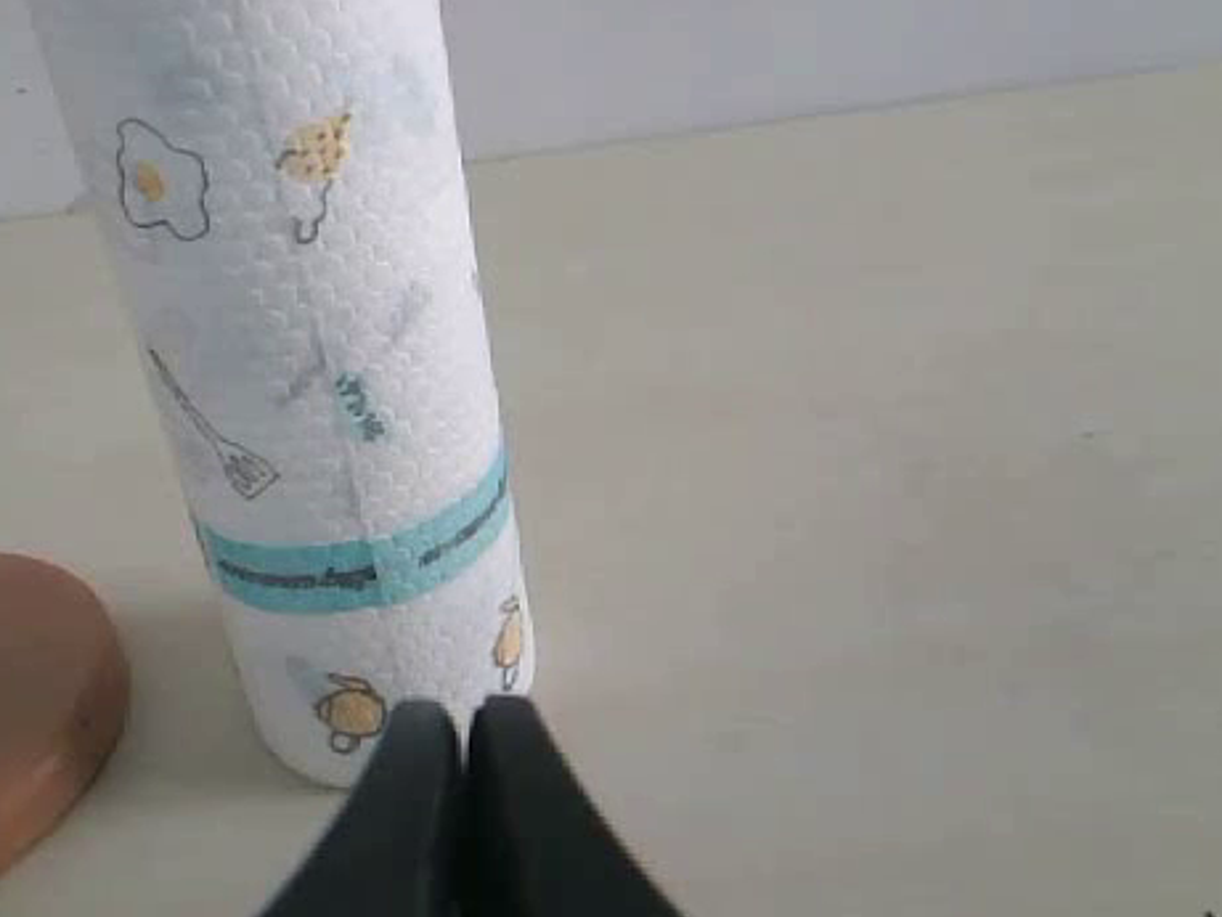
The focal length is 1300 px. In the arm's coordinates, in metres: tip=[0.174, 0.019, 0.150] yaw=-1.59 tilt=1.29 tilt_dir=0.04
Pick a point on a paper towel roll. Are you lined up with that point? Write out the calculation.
Paper towel roll: pixel (239, 22)
Spot straight below the gripper: below the picture
Error right in the picture ≈ -0.039 m
Error up in the picture ≈ 0.156 m
Picture right, in the arm's axes = (cos(yaw), sin(yaw)) = (cos(-1.59), sin(-1.59)) = (-0.019, -1.000)
Picture up, in the arm's axes = (-sin(yaw), cos(yaw)) = (1.000, -0.019)
Move = error right × picture right + error up × picture up = -0.039 × (-0.019, -1.000) + 0.156 × (1.000, -0.019) = (0.157, 0.036) m
New position = tip + move = (0.174, 0.019) + (0.157, 0.036) = (0.331, 0.055) m
Distance to move = √(0.157² + 0.036²) = 0.161 m
Lined up (within 0.02 m)? 0.161 ≥ 0.02, so no
